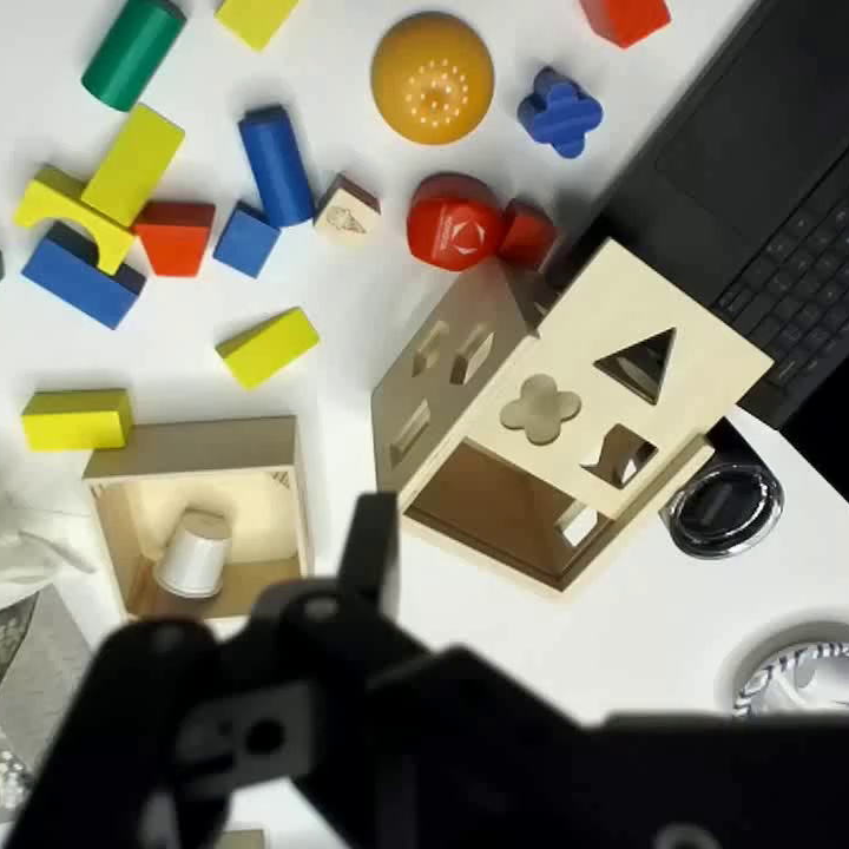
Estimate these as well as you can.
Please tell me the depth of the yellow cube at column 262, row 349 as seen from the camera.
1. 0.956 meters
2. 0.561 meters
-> 2. 0.561 meters
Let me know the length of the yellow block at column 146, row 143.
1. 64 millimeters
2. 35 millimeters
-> 1. 64 millimeters
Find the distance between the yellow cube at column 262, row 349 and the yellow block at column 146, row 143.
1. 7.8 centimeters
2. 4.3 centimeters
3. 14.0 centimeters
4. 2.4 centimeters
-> 3. 14.0 centimeters
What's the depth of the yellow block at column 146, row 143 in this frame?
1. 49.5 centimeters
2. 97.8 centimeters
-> 1. 49.5 centimeters
